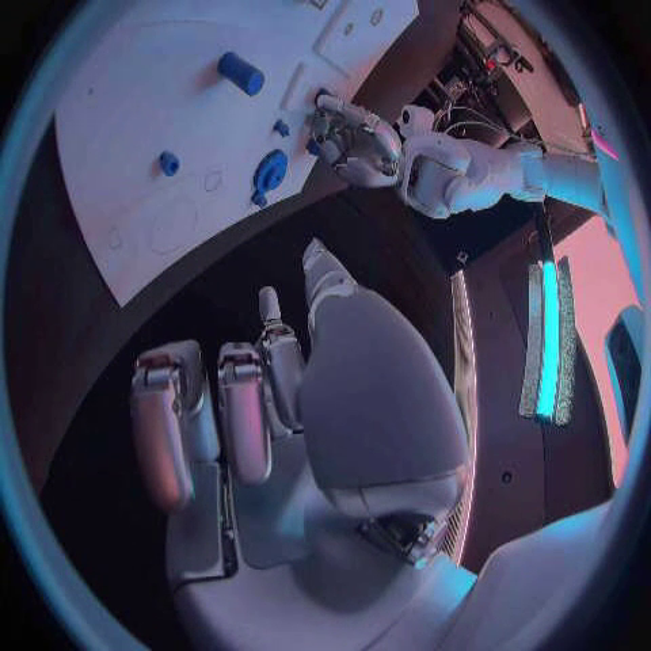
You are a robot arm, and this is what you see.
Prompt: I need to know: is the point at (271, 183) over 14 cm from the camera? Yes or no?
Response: Yes

